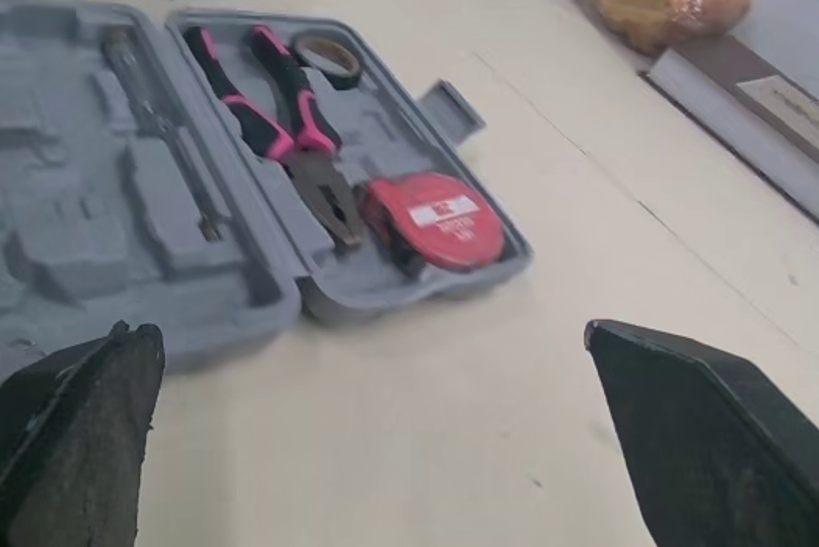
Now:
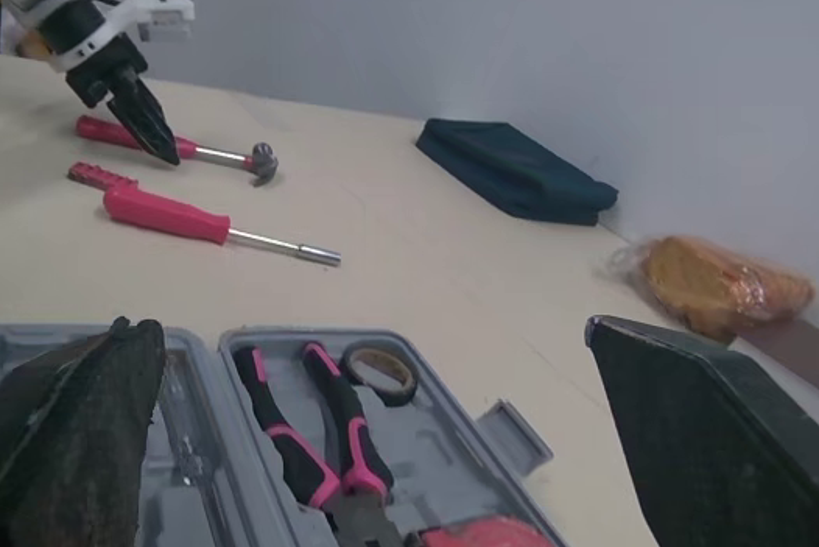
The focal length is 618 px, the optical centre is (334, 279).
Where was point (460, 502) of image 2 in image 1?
[400, 165]
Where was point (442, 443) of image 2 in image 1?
[386, 120]
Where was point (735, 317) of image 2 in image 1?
[670, 29]
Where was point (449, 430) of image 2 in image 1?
[392, 110]
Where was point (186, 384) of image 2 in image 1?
[138, 55]
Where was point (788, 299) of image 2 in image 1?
[723, 11]
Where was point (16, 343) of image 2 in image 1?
out of view
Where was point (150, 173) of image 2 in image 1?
out of view
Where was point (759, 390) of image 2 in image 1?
on the gripper
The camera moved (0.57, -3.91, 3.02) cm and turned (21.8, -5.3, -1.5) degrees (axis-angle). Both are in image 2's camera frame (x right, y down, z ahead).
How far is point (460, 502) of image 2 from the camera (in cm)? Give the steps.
Match in image 1: (400, 165)
Lens distortion: small
With the camera's turn undone = (400, 165) rotated by (-21.8, 5.3, 1.5) degrees = (459, 406)
Disparity in y = 406 - 502 = -96 px
Pixels from centre = 406 - 279 = 127 px
Depth = (focal length * move down - pixels from centre * move ahead) / disparity = (618 * (-3.91) - 127 * 3.02) / (-96) = (-2416.38 - 383.54) / (-96) = -2799.92 / (-96) = 29.2 cm
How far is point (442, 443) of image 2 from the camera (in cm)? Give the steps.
Match in image 1: (386, 120)
Lens distortion: small
With the camera's turn undone = (386, 120) rotated by (-21.8, 5.3, 1.5) degrees = (444, 361)
Disparity in y = 361 - 443 = -82 px
Pixels from centre = 361 - 279 = 82 px
Depth = (focal length * move down - pixels from centre * move ahead) / disparity = (618 * (-3.91) - 82 * 3.02) / (-82) = (-2416.38 - 247.64) / (-82) = -2664.02 / (-82) = 32.5 cm
